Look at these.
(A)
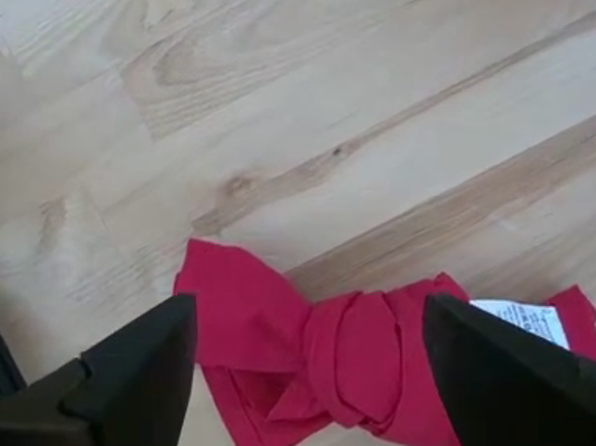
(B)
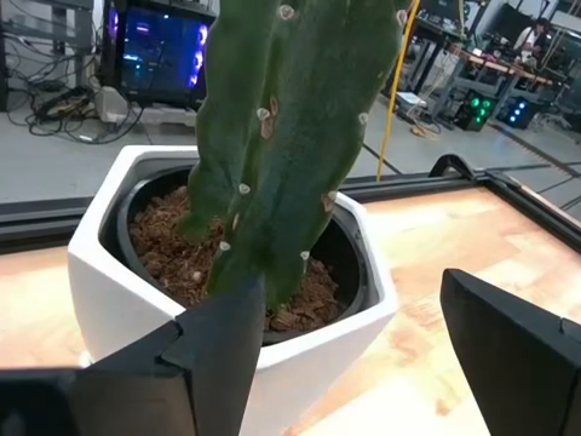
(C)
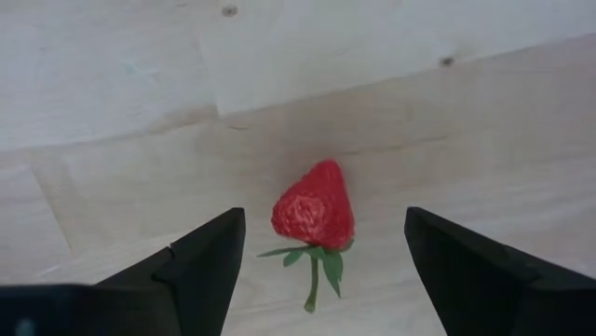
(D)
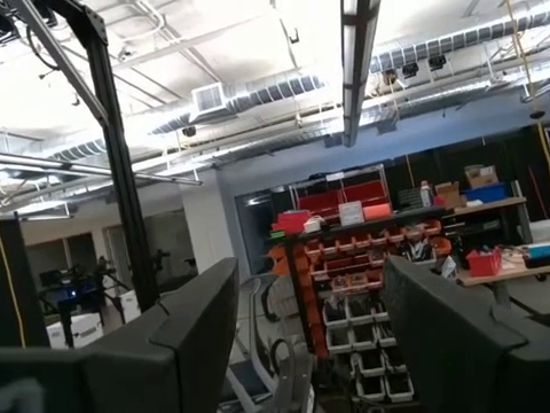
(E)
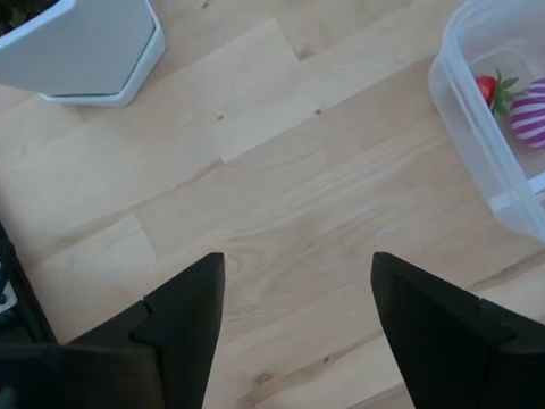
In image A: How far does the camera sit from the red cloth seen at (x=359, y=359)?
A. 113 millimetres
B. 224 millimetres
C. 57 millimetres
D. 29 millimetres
B. 224 millimetres
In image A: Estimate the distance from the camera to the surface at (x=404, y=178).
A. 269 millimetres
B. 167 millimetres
A. 269 millimetres
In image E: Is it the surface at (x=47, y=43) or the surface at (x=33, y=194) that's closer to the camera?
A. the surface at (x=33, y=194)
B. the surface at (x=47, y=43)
B. the surface at (x=47, y=43)
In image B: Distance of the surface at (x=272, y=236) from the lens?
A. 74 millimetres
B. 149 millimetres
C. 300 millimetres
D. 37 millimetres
B. 149 millimetres
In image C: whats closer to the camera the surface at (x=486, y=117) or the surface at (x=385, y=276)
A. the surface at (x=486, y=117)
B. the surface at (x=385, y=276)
A. the surface at (x=486, y=117)
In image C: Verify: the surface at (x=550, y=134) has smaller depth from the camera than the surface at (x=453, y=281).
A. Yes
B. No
B. No
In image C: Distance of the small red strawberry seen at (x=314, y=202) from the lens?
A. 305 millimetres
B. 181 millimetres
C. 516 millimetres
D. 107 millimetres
D. 107 millimetres
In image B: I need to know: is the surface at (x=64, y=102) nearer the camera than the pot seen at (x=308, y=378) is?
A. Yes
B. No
B. No
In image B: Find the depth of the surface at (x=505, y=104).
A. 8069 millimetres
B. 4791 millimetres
B. 4791 millimetres
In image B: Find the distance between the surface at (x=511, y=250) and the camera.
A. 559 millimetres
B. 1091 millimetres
A. 559 millimetres
